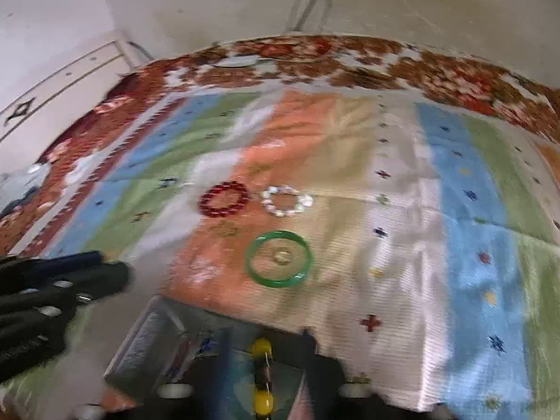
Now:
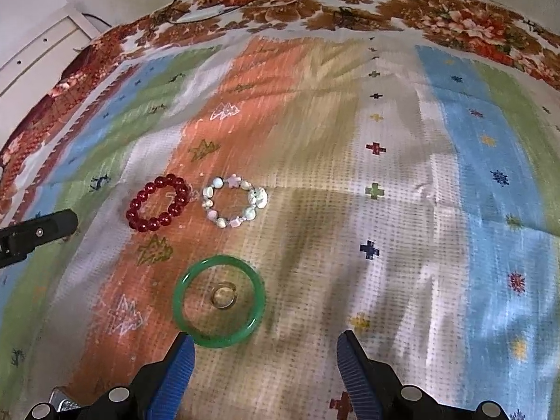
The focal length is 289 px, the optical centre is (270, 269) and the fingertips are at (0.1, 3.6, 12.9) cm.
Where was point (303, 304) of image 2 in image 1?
[338, 262]
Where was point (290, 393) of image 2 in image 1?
[332, 316]
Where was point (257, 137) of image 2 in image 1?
[299, 163]
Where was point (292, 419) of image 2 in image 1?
[335, 333]
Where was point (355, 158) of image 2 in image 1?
[369, 179]
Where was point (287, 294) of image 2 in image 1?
[327, 256]
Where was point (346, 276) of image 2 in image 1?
[366, 247]
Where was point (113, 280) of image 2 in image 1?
[189, 247]
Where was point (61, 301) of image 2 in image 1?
[136, 260]
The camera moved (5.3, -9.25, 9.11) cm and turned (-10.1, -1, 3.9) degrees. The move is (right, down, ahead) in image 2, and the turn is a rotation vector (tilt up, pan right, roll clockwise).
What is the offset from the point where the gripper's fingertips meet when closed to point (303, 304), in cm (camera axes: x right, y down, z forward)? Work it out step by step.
In image 1: (338, 262)
Lens distortion: small
Without the rotation = (338, 262) rotated by (10.1, 1, -3.9) degrees = (342, 205)
Shift in y = 205 - 304 = -99 px
Pixels from centre = 205 - 269 = -64 px
Depth = (focal length * move down - pixels from centre * move ahead) / shift = (289 * (-9.25) - (-64) * 9.11) / (-99) = (-2673.25 - (-583.04)) / (-99) = -2090.21 / (-99) = 21.1 cm
Right of the camera = (x - centre x) * depth / focal length = (303 - 270) * 21.1 / 289 = 2.4 cm
Down from the camera = (y - centre y) * depth / focal length = (304 - 269) * 21.1 / 289 = 2.6 cm
Offset = (right, down, depth) - fingertips = (2.4, 2.6, 21.1) - (0.1, 3.6, 12.9) = (2.3, -1.0, 8.2) cm
Would closing now pinch that exact spot? no
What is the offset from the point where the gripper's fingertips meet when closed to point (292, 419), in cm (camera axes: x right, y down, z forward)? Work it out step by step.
In image 1: (335, 333)
Lens distortion: too large to triangulate
Depth by eye ≈ 17.6 cm
Right of the camera ≈ 1.5 cm
Down from the camera ≈ 10.1 cm
Offset = (right, down, depth) - fingertips = (1.5, 10.1, 17.6) - (0.1, 3.6, 12.9) = (1.4, 6.5, 4.7) cm
Would closing now pinch that exact spot? no
